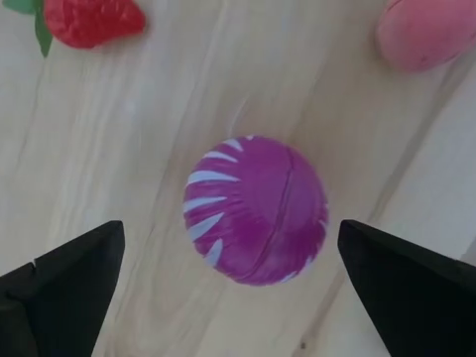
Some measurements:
### Seen from the camera, would moving rightward make the gripper's sideways miss of the red strawberry near (86, 23) worse?
A) yes B) no
A

### Turn the image upside down: which of the magenta striped ball or the red strawberry near (86, 23) would now appear higher?
A) the red strawberry B) the magenta striped ball
B

### If someone named the wrong side of the magenta striped ball for the red strawberry near (86, 23) from the camera's view, which side would a correction say: left or right?
A) left B) right
A

